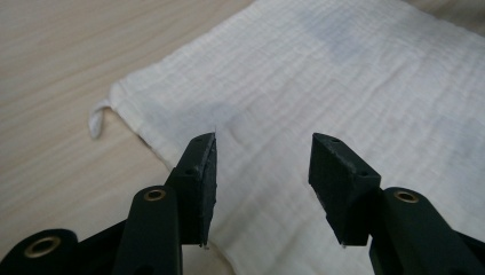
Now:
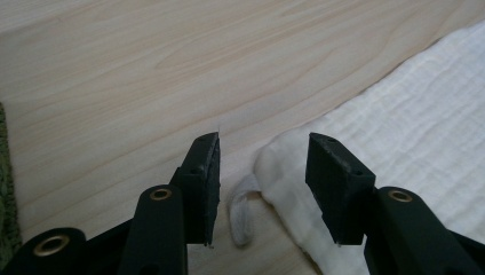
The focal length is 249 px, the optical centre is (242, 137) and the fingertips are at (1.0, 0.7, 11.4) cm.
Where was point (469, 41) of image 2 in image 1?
[268, 6]
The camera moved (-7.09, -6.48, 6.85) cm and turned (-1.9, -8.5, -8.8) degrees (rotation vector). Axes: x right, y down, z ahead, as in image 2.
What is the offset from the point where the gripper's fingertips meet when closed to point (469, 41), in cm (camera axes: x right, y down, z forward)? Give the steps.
In image 1: (268, 6)
Lens distortion: small
With the camera's turn undone = (268, 6) rotated by (1.9, 8.5, 8.8) degrees = (329, -1)
Disparity in x = 329 − 469 = -140 px
Pixels from centre = 329 − 242 = 87 px
Depth = (focal length × move right − pixels from centre × move ahead) / disparity = (249 × (-7.09) − 87 × 6.85) / (-140) = (-1765.41 − 595.95) / (-140) = -2361.36 / (-140) = 16.9 cm
Right of the camera = (x − centre x) × depth / focal length = (469 − 242) × 16.9 / 249 = 15.4 cm
Down from the camera = (y − centre y) × depth / focal length = (41 − 137) × 16.9 / 249 = -6.5 cm
From the fingertips = (right, down, depth) − fingertips = (15.4, -6.5, 16.9) − (1.0, 0.7, 11.4) = (14.4, -7.2, 5.5) cm
Would closing now pinch that exact spot? no
